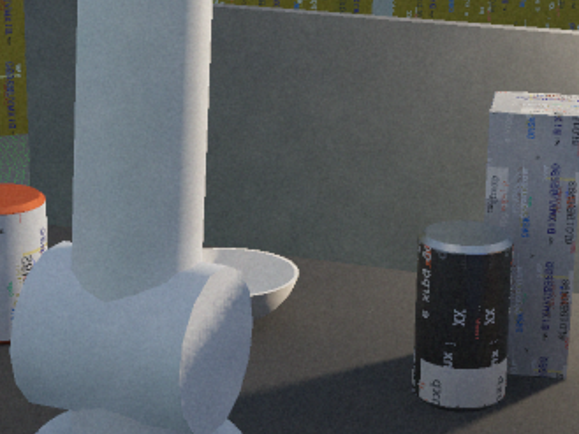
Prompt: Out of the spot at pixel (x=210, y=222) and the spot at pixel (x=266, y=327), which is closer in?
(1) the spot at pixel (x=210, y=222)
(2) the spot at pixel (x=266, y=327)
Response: (2)

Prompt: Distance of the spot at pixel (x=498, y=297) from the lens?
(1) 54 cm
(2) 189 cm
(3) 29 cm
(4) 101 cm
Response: (4)

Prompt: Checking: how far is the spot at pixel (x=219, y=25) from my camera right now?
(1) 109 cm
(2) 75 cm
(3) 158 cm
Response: (3)

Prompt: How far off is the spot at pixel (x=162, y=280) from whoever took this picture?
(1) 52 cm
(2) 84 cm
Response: (2)

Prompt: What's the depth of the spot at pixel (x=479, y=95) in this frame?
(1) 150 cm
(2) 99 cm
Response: (1)

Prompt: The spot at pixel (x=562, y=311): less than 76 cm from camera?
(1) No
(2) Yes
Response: (1)

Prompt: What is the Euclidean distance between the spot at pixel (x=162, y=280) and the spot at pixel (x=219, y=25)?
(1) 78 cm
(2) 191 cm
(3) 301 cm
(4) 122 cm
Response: (1)

